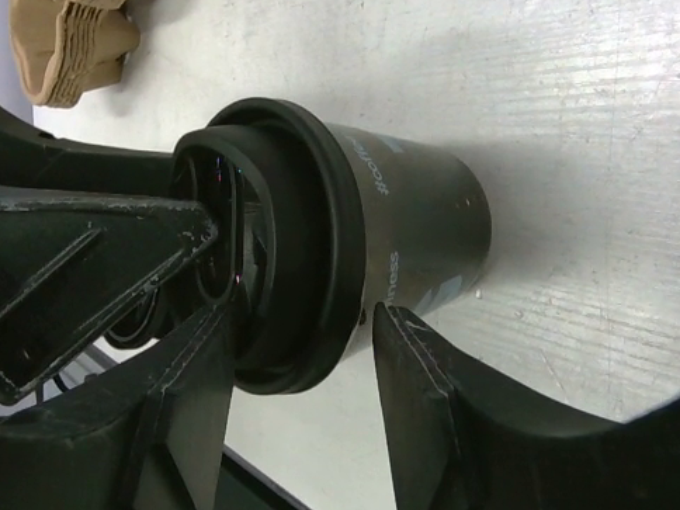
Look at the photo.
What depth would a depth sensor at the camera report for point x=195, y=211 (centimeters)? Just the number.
16.2
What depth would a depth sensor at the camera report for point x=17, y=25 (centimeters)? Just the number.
40.6
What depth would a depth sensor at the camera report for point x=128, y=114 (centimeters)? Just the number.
42.7
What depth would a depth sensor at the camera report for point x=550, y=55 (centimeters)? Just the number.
19.0
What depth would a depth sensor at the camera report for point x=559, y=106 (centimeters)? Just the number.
19.0
